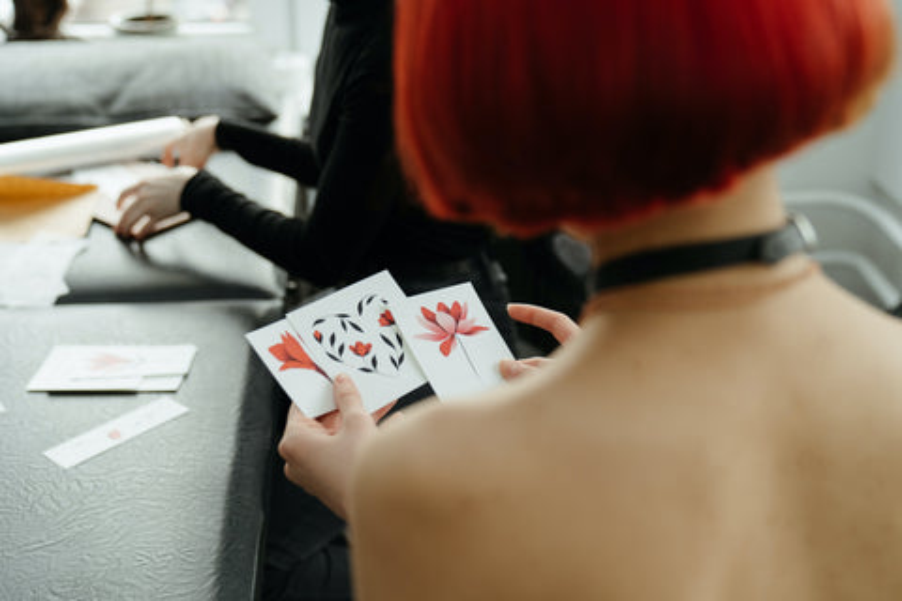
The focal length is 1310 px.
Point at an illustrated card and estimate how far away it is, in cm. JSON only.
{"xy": [113, 369], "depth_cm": 110.3}
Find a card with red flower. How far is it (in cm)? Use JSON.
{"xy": [361, 339], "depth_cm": 100.2}
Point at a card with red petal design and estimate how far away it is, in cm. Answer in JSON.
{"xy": [453, 340], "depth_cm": 99.1}
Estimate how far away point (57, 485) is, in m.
0.98
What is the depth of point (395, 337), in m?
1.01
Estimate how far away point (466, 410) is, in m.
0.65
